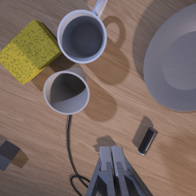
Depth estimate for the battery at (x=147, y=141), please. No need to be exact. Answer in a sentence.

Measured from the camera, the battery at (x=147, y=141) is 0.34 m away.

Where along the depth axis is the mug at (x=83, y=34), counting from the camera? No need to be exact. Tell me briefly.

The scene depth at the mug at (x=83, y=34) is 0.27 m.

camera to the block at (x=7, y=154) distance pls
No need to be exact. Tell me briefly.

The scene depth at the block at (x=7, y=154) is 0.33 m.

